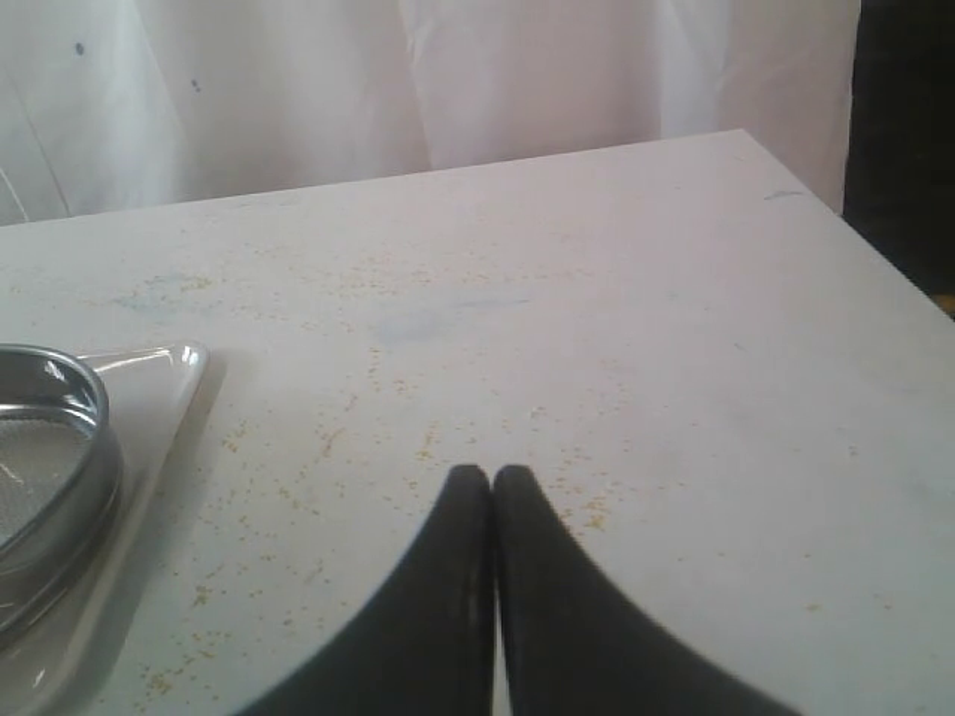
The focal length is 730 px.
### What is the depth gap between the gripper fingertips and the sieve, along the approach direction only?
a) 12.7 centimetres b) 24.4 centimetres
b) 24.4 centimetres

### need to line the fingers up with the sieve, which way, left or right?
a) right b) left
b) left

